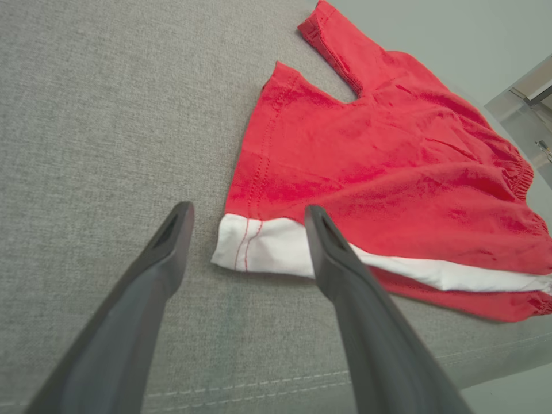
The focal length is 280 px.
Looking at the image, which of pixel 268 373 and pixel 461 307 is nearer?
pixel 268 373

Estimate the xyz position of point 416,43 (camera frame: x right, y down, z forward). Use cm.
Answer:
(40.3, -47.1, 83.2)

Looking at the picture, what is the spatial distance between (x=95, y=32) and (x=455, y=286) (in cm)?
27.0

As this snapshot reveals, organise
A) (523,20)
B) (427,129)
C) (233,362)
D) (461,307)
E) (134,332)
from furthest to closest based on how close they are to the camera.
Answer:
(523,20), (427,129), (461,307), (233,362), (134,332)

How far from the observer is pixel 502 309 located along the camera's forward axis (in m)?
0.23

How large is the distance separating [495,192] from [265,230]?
0.24m

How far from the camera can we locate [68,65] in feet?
0.41

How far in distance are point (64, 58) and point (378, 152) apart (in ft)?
0.67

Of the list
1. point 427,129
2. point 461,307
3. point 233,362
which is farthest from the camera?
point 427,129

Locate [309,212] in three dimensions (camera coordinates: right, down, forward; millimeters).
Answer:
(11, 2, 99)

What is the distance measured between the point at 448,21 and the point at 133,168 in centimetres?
99.0

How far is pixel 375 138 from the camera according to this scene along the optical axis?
8.65 inches

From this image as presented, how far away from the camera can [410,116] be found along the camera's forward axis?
25.8 centimetres

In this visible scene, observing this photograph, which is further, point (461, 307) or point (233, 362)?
point (461, 307)

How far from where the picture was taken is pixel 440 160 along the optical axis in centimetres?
25.1

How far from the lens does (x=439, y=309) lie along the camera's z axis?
206 mm

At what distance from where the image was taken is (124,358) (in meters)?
0.06

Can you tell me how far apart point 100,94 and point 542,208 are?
52.5 centimetres

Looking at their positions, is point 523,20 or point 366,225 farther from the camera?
point 523,20

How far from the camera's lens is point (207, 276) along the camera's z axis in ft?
0.41

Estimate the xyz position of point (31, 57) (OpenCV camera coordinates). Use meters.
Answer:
(-0.117, -0.072, 0.115)

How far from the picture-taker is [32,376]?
3.28 inches

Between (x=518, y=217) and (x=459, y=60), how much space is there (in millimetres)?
889
